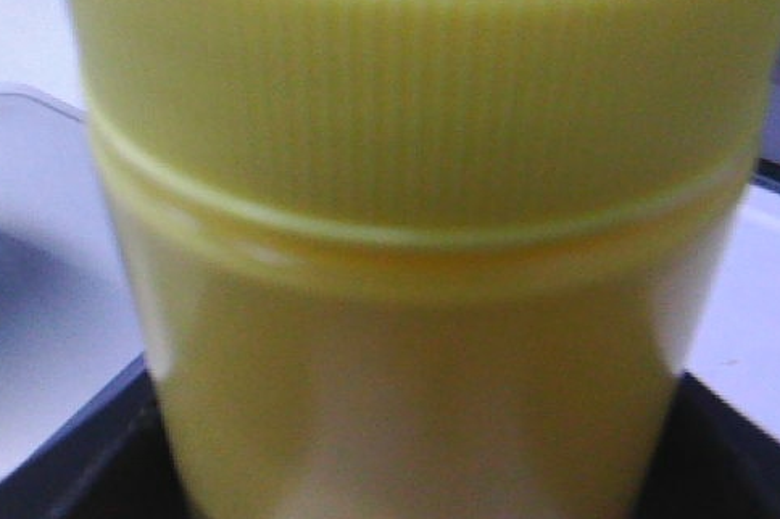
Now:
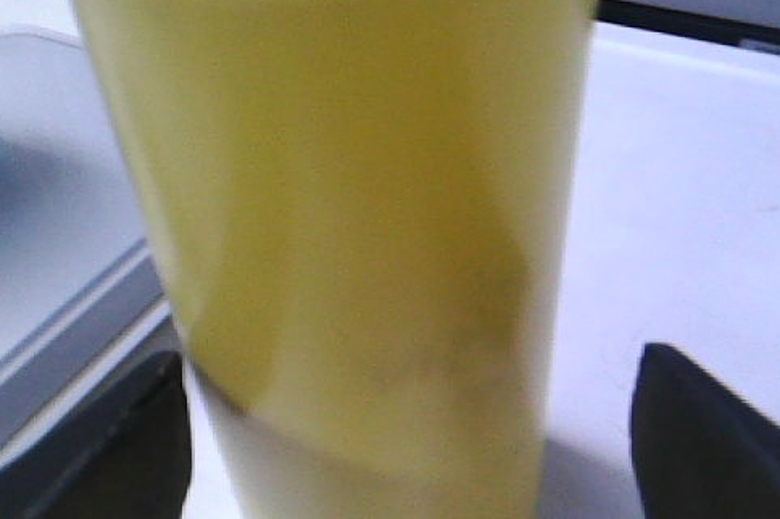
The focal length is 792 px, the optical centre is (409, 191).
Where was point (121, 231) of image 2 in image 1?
[116, 348]
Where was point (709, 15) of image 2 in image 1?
hidden
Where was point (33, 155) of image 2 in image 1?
[30, 247]
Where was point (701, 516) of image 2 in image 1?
on the gripper
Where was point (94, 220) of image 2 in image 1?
[89, 332]
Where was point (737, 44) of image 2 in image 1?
hidden
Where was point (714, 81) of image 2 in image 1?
hidden
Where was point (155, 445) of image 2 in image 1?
on the gripper
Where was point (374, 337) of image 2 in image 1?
out of view
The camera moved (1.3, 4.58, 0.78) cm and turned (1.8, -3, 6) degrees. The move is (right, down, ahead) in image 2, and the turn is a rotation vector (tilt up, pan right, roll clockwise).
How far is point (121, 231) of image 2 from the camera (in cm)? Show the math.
Same point in image 1: (116, 348)
Lens distortion: small
With the camera's turn undone = (116, 348) rotated by (-1.8, 3, -6) degrees = (179, 398)
Parallax in y = 398 - 231 = 167 px
Pixels from centre = 398 - 191 = 207 px
Depth = (focal length · move down - pixels from centre · move ahead) / parallax = (792 · 4.58 - 207 · 0.78) / 167 = (3627.36 - 161.46) / 167 = 3465.9 / 167 = 20.8 cm
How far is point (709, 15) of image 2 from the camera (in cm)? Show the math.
Same point in image 1: hidden, so can't triangulate
Depth by eye ≈ 34.4 cm
